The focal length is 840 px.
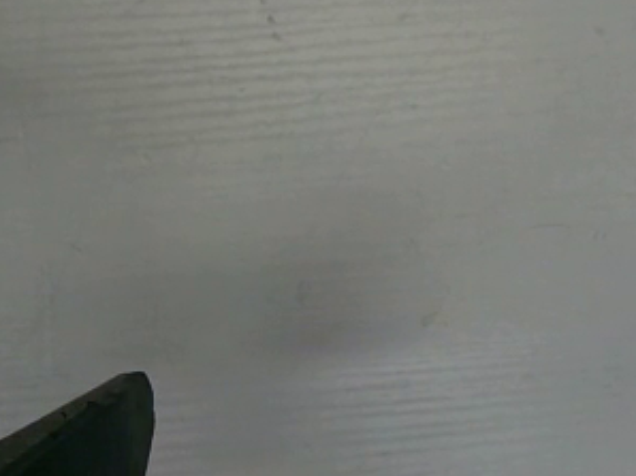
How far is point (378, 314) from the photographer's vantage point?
0.249 m

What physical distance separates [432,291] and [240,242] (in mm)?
58

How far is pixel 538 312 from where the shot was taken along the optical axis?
0.252 metres

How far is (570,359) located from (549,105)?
0.257 ft

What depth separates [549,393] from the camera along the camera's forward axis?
254 millimetres

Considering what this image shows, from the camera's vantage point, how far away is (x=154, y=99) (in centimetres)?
24.1

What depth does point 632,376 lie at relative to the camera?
0.255 metres

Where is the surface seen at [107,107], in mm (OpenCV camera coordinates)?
(-57, -35, 240)

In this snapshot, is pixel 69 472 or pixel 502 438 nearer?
pixel 69 472

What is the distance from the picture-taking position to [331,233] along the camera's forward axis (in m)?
0.246

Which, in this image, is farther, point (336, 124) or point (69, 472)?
point (336, 124)

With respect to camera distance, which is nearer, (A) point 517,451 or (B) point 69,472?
(B) point 69,472

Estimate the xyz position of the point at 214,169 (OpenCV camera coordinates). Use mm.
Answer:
(-29, -19, 243)

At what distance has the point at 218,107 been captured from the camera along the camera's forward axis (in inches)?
9.54

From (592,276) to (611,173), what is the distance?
0.105 feet

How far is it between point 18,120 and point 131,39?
38 mm

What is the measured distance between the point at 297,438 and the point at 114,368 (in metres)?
0.056

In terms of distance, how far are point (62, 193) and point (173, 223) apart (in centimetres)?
3.1

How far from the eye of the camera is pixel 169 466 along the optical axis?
0.811 feet

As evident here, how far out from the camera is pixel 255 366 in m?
0.247

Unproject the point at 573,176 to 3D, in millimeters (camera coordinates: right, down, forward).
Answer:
(78, -19, 250)
